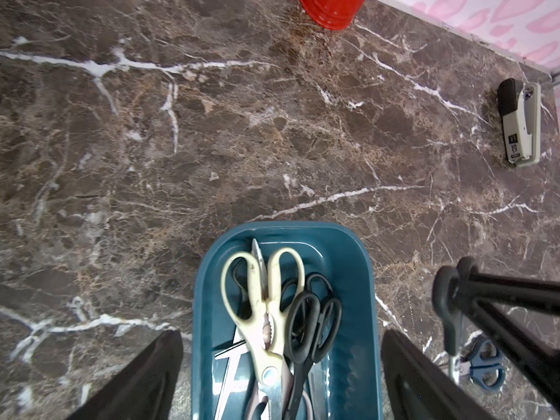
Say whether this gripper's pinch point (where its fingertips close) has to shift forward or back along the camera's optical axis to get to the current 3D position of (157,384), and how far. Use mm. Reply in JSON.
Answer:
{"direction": "back", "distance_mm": 19}

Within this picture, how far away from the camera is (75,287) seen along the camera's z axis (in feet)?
0.663

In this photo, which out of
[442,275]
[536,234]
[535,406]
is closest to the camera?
[442,275]

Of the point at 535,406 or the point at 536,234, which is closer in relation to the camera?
the point at 535,406

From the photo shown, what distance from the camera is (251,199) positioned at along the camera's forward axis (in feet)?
0.865

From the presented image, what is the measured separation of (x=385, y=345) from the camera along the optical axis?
95mm

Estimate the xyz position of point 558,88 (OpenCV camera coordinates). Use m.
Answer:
(0.671, -0.276, 0.564)

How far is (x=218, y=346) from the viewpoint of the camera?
0.233 meters

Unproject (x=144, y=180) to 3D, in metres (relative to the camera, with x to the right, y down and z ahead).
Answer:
(-0.132, -0.027, 0.229)

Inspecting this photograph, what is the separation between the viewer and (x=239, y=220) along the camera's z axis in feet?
0.842

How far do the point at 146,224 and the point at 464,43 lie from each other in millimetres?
595

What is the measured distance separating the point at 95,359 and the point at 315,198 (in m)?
0.257

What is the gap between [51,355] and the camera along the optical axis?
19.2 cm

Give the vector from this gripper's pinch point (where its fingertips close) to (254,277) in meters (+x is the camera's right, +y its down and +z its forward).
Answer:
(-0.025, 0.009, 0.126)

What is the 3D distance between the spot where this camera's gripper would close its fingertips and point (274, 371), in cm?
15.8

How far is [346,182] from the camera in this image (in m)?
0.309

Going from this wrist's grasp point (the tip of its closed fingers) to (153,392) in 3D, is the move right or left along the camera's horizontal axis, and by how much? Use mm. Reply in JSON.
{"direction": "left", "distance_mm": 40}

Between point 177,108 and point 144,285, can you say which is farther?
point 177,108

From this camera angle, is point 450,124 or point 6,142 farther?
point 450,124

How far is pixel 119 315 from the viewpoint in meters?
0.211

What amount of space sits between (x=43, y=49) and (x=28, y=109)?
0.055 metres

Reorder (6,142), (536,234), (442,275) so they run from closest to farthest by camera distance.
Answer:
(442,275)
(6,142)
(536,234)

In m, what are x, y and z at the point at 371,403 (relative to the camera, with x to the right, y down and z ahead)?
(0.086, 0.169, 0.220)

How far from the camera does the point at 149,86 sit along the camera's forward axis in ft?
0.788

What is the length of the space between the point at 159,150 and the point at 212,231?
0.093m

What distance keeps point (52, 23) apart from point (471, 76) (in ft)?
1.980

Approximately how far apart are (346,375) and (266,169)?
227 millimetres
